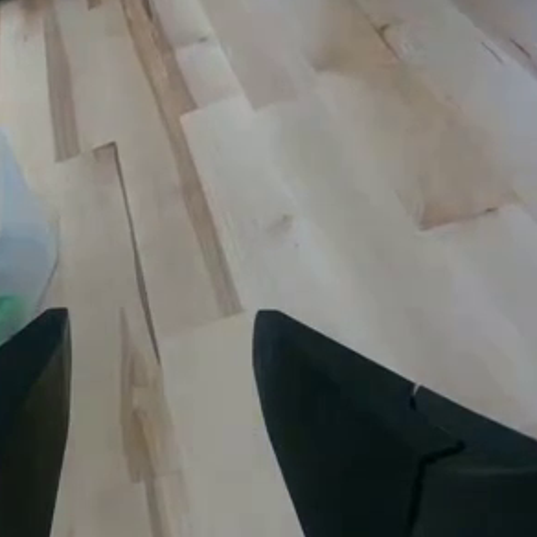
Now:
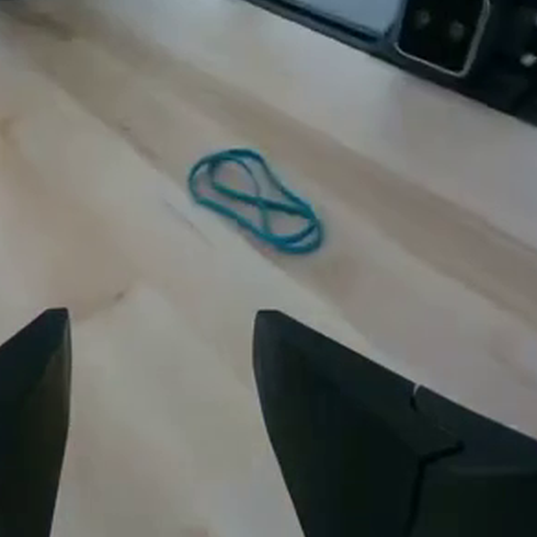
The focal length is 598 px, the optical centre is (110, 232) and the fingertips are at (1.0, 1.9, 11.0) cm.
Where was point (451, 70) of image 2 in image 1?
out of view
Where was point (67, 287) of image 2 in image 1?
[431, 191]
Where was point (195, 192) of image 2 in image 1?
out of view
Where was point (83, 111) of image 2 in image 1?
[473, 23]
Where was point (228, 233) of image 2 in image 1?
out of view
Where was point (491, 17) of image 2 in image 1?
out of view
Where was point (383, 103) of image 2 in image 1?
out of view
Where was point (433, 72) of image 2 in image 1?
out of view
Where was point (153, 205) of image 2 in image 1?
out of view
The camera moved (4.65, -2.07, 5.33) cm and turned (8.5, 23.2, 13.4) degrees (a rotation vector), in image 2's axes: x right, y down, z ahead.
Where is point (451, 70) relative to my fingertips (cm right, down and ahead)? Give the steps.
Same point in image 1: out of view, so can't triangulate
Depth: about 29.0 cm
Right of the camera: about 16.7 cm
Down from the camera: about -7.9 cm
Offset = (right, down, depth) - fingertips = (16.7, -7.9, 29.0) - (1.0, 1.9, 11.0) = (15.7, -9.8, 18.0) cm
Is that point where the fingertips would close? no
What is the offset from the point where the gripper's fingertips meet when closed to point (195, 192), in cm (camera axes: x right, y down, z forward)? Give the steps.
Same point in image 1: out of view, so can't triangulate
Depth: about 28.8 cm
Right of the camera = (x - centre x) * depth / focal length = (195 - 110) * 28.8 / 598 = 4.1 cm
Down from the camera = (y - centre y) * depth / focal length = (192 - 232) * 28.8 / 598 = -1.9 cm
Offset = (right, down, depth) - fingertips = (4.1, -1.9, 28.8) - (1.0, 1.9, 11.0) = (3.1, -3.8, 17.8) cm
Is that point where the fingertips would close? no
